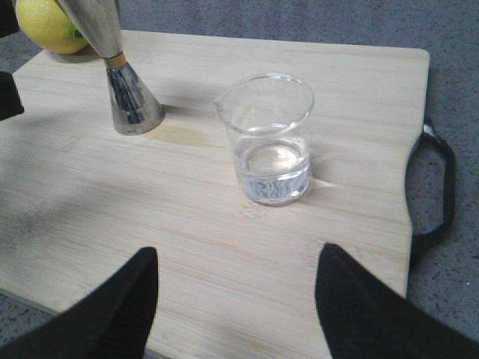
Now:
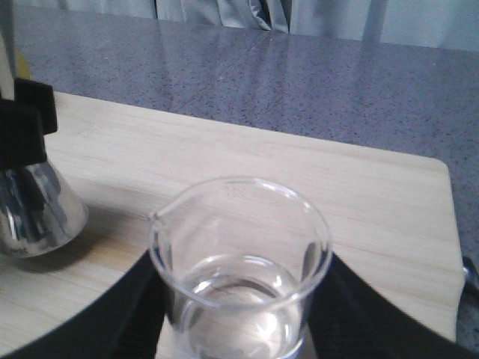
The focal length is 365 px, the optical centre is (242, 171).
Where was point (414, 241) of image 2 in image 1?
[391, 110]
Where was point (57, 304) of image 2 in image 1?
[162, 165]
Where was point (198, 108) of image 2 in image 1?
[229, 28]
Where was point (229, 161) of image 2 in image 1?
[258, 70]
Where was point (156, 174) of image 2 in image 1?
[206, 85]
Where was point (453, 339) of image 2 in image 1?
[404, 164]
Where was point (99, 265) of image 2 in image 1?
[181, 143]
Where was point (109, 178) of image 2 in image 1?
[173, 91]
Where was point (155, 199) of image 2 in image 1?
[208, 102]
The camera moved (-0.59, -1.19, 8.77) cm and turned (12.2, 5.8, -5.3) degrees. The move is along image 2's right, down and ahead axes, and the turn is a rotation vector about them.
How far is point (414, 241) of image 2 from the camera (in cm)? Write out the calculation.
Same point in image 1: (391, 110)
Lens distortion: small
Corrected for the turn = (391, 110) rotated by (-12.2, -5.8, 5.3) degrees = (350, 201)
Parallax in x = 350 - 414 = -64 px
Pixels from centre = 350 - 242 = 108 px
Depth = (focal length * move right - pixels from centre * move ahead) / parallax = (365 * (-0.59) - 108 * 8.77) / (-64) = (-215.35 - 947.16) / (-64) = -1162.51 / (-64) = 18.2 cm
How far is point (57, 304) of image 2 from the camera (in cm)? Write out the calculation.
Same point in image 1: (162, 165)
Lens distortion: small
Corrected for the turn = (162, 165) rotated by (-12.2, -5.8, 5.3) degrees = (118, 235)
Parallax in y = 235 - 304 = -69 px
Pixels from centre = 235 - 171 = 64 px
Depth = (focal length * move down - pixels from centre * move ahead) / parallax = (365 * (-1.19) - 64 * 8.77) / (-69) = (-434.35 - 561.28) / (-69) = -995.63 / (-69) = 14.4 cm
